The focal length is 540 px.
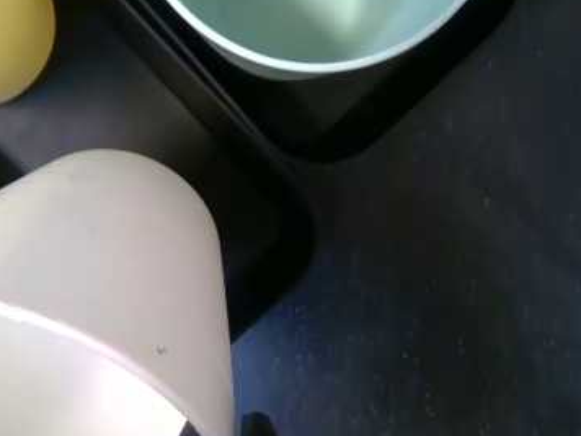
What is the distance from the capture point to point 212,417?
0.251 ft

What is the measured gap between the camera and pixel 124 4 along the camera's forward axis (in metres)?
0.185

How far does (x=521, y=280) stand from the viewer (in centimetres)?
21.9

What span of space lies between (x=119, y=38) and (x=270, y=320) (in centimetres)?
11.9

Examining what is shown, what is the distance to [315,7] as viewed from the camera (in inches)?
7.74

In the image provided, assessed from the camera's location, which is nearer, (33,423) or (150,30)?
(33,423)

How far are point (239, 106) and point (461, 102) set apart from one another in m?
0.081

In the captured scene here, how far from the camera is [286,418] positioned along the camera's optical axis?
21.6 centimetres

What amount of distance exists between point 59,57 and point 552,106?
180 millimetres

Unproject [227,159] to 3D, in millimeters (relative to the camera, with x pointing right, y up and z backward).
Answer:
(-24, 22, -198)

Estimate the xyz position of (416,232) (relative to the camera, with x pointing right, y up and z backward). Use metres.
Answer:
(0.048, -0.006, -0.211)

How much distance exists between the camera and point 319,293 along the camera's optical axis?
0.690 feet

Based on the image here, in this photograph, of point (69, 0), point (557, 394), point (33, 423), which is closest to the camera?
point (33, 423)

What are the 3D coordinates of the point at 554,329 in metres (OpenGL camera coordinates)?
(0.104, -0.045, -0.224)

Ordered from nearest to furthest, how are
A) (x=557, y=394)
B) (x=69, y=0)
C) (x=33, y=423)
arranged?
(x=33, y=423), (x=69, y=0), (x=557, y=394)

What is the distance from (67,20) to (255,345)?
0.139m

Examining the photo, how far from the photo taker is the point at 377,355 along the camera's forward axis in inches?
8.55

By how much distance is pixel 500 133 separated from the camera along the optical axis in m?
0.210

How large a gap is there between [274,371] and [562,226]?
12.4 centimetres

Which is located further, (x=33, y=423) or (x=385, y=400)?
(x=385, y=400)

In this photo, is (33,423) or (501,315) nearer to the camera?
(33,423)

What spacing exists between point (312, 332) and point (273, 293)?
23 mm

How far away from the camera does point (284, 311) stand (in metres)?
0.210
